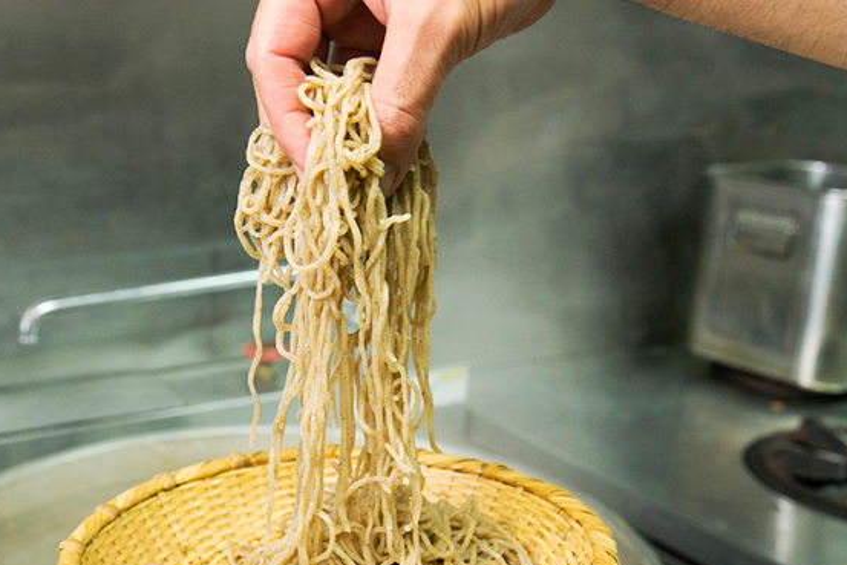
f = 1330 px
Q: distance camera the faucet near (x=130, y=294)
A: 99.3 centimeters
